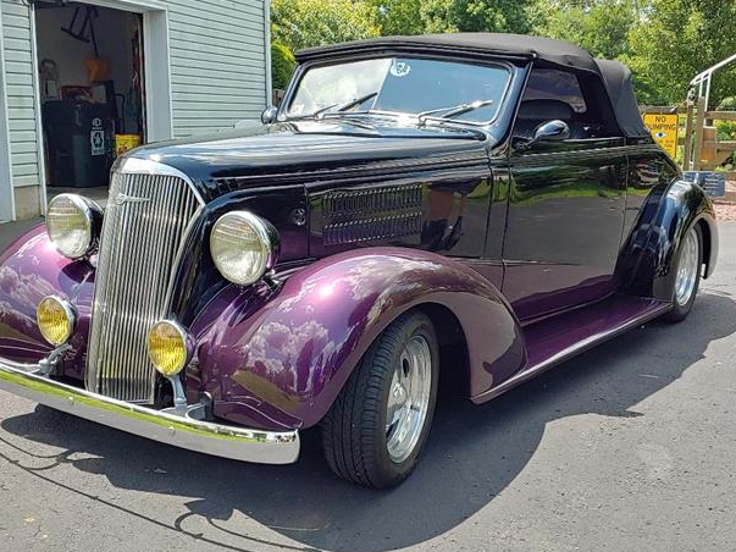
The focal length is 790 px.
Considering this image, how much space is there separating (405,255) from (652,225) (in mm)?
2833

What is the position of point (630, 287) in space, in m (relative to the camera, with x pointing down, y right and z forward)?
(0.08, 1.78, 5.37)

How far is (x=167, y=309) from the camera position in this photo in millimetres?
2990

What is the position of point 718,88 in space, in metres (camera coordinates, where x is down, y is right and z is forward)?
(-5.19, 9.70, 22.00)

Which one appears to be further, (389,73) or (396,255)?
(389,73)

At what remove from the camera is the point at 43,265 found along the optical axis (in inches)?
141

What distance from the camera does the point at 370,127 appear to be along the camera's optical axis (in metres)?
4.08

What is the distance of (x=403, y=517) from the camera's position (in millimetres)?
2947

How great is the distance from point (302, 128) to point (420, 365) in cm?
150

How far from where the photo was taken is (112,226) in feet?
10.4

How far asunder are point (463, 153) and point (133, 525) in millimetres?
2266

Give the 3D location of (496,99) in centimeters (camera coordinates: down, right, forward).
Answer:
(-96, 70, 431)

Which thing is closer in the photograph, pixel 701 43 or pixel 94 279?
pixel 94 279

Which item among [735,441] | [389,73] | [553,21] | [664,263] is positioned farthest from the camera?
[553,21]

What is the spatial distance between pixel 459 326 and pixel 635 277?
2.41m

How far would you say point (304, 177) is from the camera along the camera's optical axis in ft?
10.7

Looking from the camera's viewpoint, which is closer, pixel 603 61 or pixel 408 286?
pixel 408 286

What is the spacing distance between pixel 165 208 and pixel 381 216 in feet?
3.23

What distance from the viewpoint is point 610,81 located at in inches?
204

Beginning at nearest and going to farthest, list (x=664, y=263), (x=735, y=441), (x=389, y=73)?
(x=735, y=441)
(x=389, y=73)
(x=664, y=263)

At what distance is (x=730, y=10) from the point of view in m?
20.6

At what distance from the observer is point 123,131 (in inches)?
593

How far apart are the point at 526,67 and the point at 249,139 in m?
1.71
